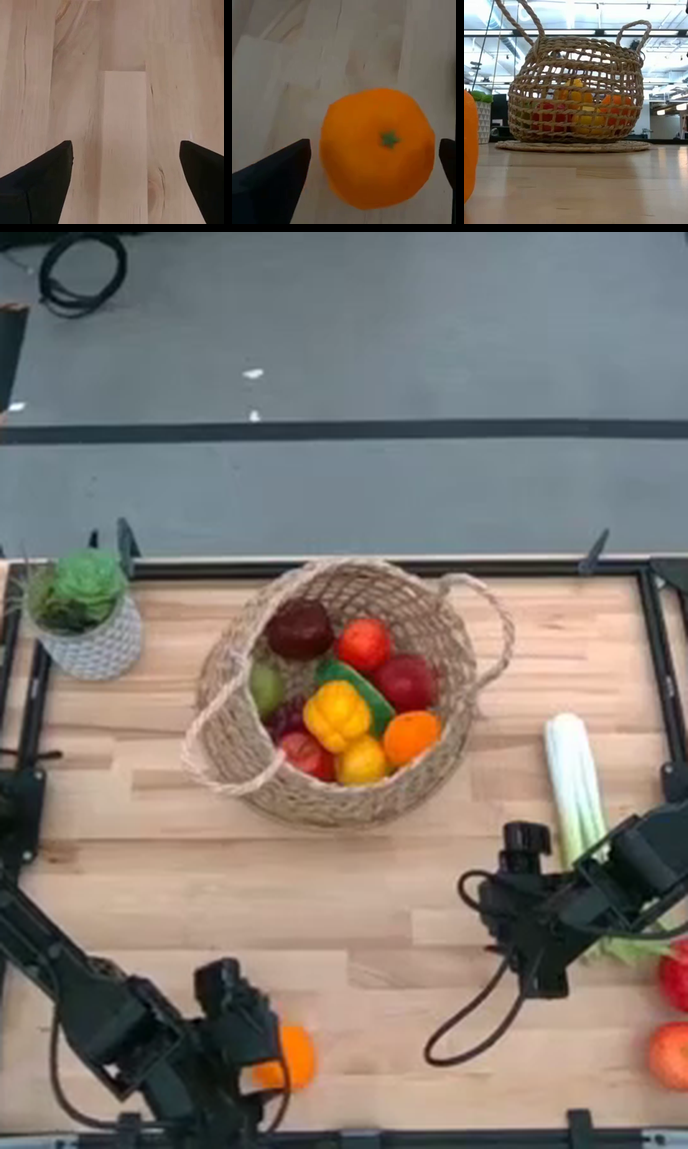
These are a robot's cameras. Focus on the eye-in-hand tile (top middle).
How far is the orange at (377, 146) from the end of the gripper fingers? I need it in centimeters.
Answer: Distance from the claw tips to the orange at (377, 146) is estimated at 0.2 centimeters.
